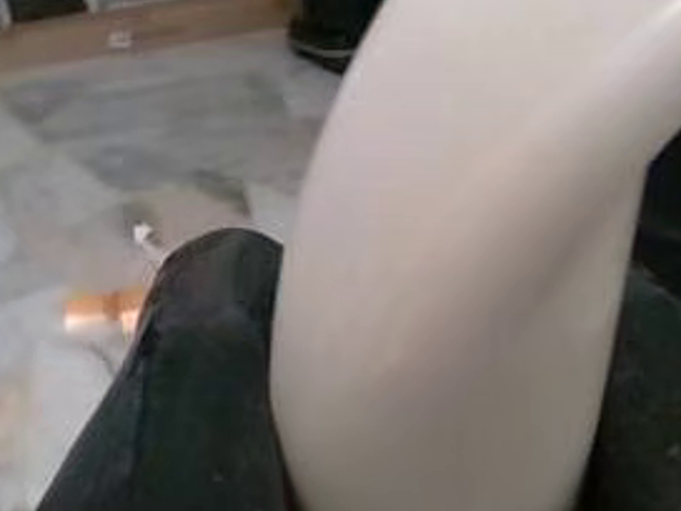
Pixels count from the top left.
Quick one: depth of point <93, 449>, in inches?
2.6 in

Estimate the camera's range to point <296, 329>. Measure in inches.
2.4 in

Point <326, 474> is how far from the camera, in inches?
2.4 in

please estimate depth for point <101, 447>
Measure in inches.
2.5 in

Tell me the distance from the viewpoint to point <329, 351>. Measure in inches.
2.3 in

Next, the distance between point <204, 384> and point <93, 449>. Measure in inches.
0.3 in

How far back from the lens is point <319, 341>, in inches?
2.4 in

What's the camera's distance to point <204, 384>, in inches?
2.6 in

